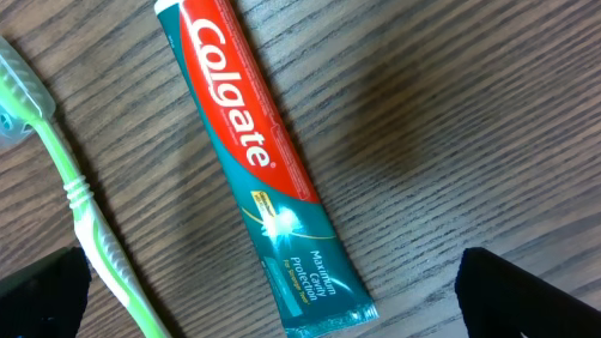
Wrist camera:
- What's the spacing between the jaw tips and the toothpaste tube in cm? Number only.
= 5.1
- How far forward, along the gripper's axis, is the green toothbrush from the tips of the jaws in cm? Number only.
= 4.9
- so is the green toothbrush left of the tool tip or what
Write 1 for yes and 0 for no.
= 1
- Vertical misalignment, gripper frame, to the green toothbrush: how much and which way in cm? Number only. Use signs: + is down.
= -2.6
